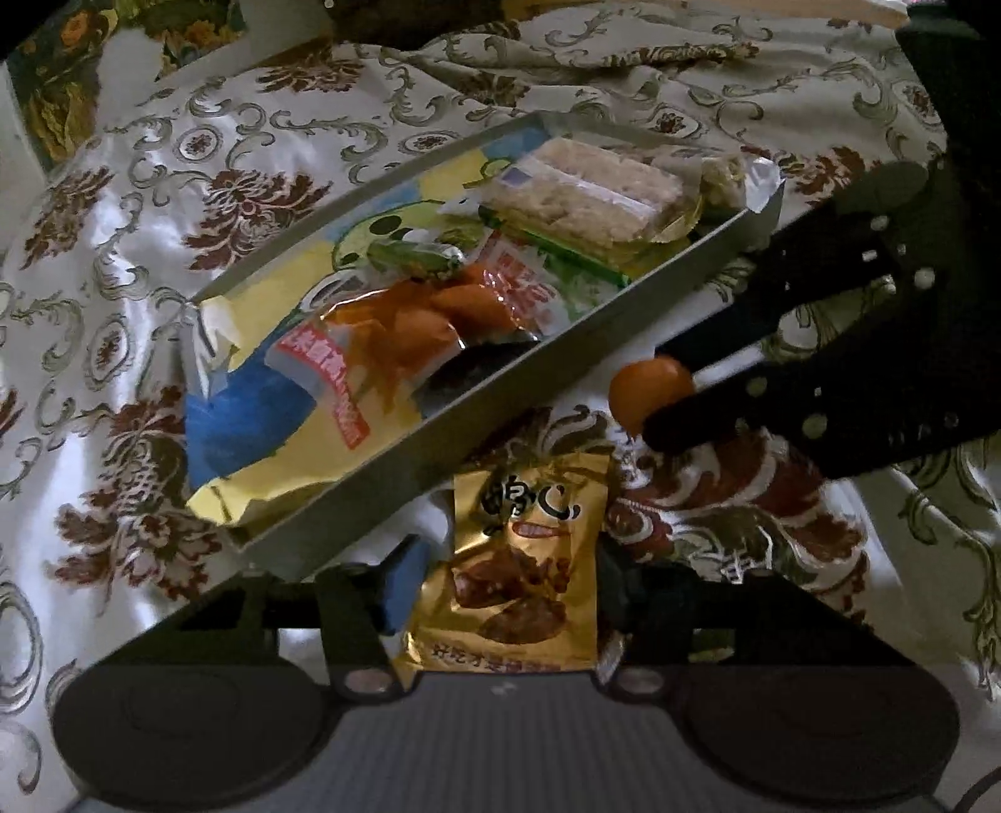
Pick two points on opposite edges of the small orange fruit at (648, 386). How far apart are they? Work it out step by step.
Real span ≈ 3.2 cm
Edge pixels: (612, 415), (679, 363)
Span in the image = √((679 - 612)² + (415 - 363)²) = 85 px
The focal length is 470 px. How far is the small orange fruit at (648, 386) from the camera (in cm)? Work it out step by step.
Distance from the camera = focal length × real span / span in the image = 470 × 3.2 / 85 = 17.7 cm
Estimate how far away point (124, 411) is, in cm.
24.9
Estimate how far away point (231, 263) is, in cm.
36.2
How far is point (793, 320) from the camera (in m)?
0.213
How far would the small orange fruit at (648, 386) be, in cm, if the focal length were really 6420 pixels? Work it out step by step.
Distance from the camera = focal length × real span / span in the image = 6420 × 3.2 / 85 = 241.7 cm
